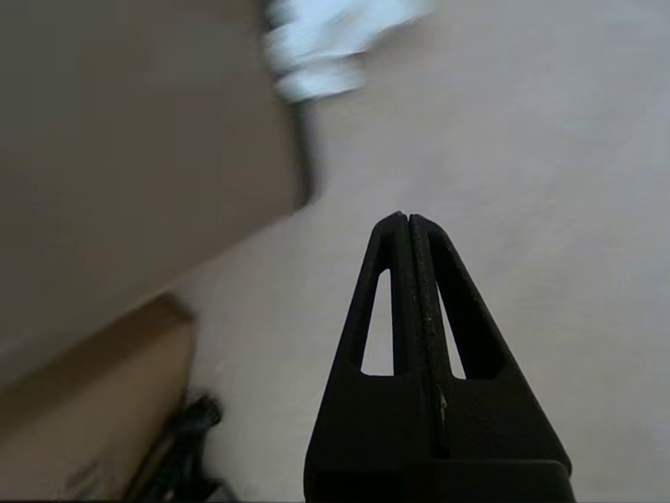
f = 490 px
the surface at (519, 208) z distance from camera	25.1 cm
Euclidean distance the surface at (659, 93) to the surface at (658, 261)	8.2 cm
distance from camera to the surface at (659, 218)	21.8 cm
